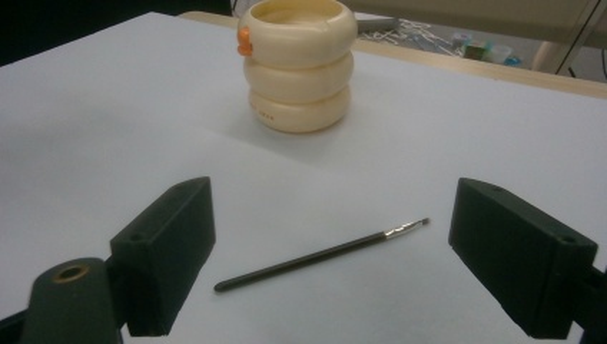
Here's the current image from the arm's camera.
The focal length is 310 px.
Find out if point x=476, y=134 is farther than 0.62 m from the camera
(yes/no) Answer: No.
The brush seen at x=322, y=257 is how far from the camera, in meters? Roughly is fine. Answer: ~0.20 m.
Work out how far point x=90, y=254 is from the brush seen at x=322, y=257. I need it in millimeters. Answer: ~156 mm.
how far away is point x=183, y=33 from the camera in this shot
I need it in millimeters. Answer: ~499 mm.
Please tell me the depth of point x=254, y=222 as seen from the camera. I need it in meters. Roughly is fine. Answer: ~0.23 m.
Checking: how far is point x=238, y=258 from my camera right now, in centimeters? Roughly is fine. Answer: ~20 cm.
